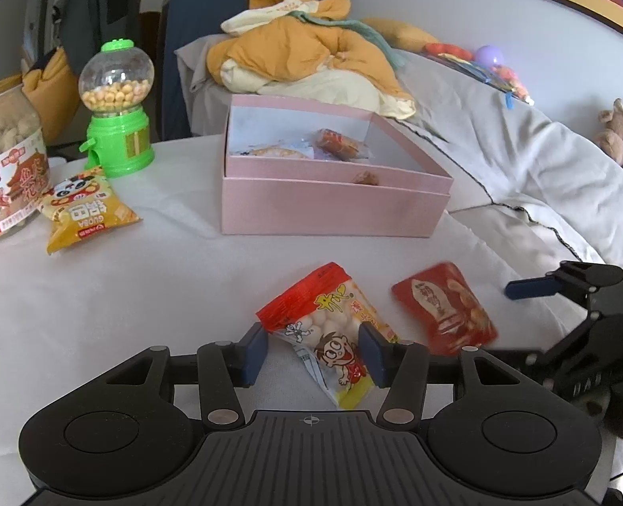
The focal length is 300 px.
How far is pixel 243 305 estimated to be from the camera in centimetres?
18.0

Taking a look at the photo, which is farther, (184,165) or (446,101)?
(446,101)

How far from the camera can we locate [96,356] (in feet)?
0.420

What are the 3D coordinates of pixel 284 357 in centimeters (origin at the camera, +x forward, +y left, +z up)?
(15.8, 1.5, -5.8)

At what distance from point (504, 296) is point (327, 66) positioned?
2.806ft

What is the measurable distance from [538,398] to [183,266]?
205 millimetres

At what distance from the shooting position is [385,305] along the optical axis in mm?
204

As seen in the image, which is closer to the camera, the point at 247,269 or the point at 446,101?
the point at 247,269

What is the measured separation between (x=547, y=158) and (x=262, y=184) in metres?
0.859

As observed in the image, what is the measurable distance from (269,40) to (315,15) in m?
0.298

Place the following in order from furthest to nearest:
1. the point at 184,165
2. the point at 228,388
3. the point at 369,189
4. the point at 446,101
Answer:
the point at 446,101 → the point at 184,165 → the point at 369,189 → the point at 228,388

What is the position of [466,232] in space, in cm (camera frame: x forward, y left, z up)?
(31.2, -18.0, 2.5)

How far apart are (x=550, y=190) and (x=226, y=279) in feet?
2.904

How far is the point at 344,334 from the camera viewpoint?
144mm

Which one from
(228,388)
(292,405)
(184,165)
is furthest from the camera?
(184,165)

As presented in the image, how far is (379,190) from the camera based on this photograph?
229mm

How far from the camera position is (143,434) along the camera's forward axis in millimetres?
48

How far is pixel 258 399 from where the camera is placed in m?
0.137

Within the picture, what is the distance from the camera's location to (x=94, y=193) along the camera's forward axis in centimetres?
19.4

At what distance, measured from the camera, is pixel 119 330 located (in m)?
0.145

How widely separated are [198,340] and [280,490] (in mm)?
130

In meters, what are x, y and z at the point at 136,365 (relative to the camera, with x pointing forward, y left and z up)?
(0.076, 0.054, -0.035)

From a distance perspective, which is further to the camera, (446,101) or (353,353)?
(446,101)
